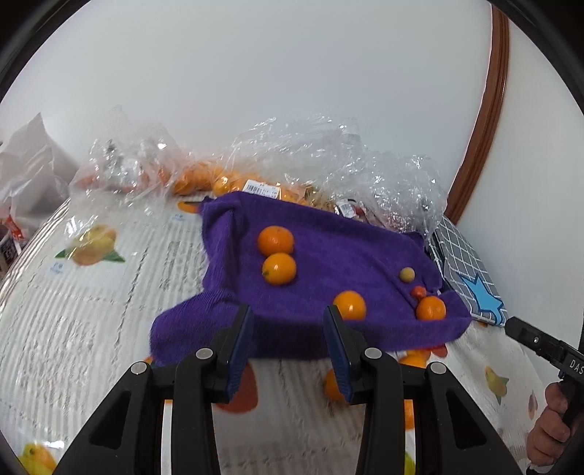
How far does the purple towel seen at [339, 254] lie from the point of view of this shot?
0.312 m

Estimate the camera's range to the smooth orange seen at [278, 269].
0.208 m

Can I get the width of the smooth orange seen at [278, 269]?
0.033 m

